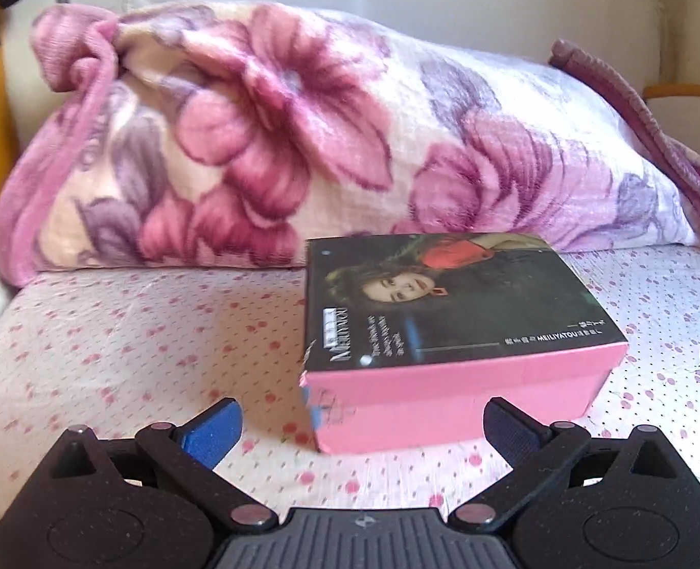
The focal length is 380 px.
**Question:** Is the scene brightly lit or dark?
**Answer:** The scene is brightly lit.

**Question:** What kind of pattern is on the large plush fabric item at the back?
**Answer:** Large flowers

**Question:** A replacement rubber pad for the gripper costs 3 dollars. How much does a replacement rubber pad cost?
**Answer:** 3 dollars

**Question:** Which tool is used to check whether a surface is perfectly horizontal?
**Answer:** A spirit level

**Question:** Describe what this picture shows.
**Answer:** A gripper faces a pink box with a dark lid showing a woman's picture, resting on a spotted sheet in front of a floral plush bundle.

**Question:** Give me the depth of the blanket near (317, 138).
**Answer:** 479 mm

